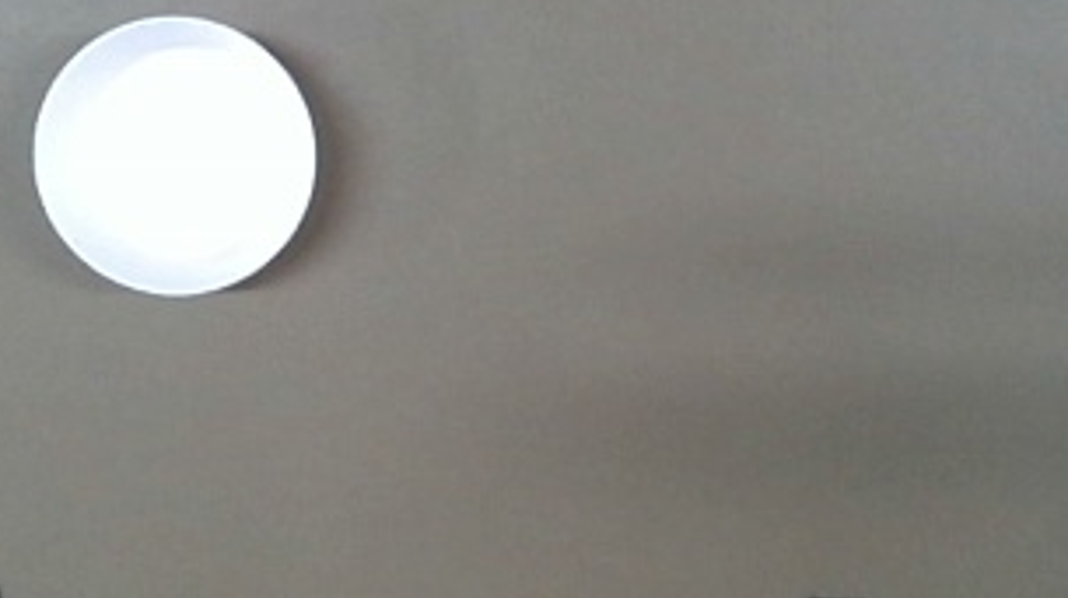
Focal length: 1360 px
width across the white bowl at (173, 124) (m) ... 0.12
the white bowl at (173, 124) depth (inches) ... 24
